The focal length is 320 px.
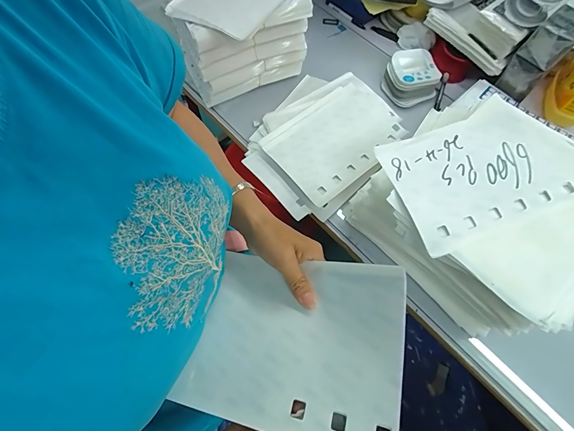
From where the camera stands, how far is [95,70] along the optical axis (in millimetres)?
220

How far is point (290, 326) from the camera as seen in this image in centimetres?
33.9

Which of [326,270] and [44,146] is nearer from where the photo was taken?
[44,146]

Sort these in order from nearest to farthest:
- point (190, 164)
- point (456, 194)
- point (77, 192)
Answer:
1. point (77, 192)
2. point (190, 164)
3. point (456, 194)

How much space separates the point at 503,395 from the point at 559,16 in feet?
2.108

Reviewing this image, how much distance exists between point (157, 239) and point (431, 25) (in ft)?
2.325

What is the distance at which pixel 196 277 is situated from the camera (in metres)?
0.286

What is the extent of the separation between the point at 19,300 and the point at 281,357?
8.93 inches

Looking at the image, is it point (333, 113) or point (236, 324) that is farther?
point (333, 113)

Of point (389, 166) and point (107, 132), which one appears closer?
point (107, 132)

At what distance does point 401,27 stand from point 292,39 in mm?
287

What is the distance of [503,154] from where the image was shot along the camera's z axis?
446 millimetres

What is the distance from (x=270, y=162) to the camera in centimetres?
61.8

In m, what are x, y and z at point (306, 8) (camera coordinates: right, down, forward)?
(0.035, -0.373, 0.586)

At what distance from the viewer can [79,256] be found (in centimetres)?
20.7

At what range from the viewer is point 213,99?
669 millimetres

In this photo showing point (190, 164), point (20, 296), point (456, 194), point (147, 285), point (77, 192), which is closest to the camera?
point (20, 296)

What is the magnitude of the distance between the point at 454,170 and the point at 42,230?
1.481 feet

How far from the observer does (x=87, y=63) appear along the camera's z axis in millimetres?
215

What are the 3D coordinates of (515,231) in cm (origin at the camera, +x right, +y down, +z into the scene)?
(28.8, 2.0, 41.3)

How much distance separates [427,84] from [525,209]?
1.207ft

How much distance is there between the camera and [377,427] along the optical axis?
27.5 centimetres

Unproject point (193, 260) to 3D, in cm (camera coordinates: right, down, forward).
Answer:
(-8.1, 3.9, 27.9)
